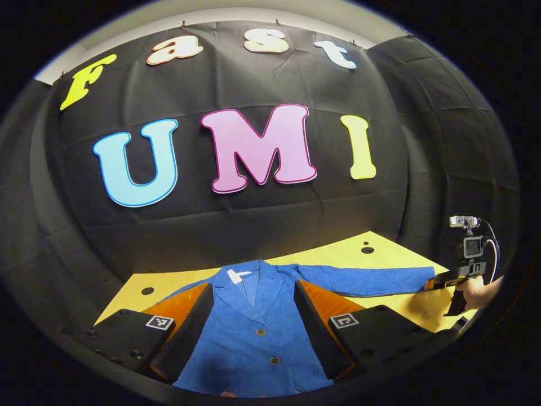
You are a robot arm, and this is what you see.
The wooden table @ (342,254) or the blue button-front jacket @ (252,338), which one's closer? blue button-front jacket
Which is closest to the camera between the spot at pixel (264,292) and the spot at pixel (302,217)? spot at pixel (264,292)
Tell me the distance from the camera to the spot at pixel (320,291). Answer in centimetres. 12.1
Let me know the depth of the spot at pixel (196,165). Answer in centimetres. 51.4
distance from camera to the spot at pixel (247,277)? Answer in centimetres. 54.0
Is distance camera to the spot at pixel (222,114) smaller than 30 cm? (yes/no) no
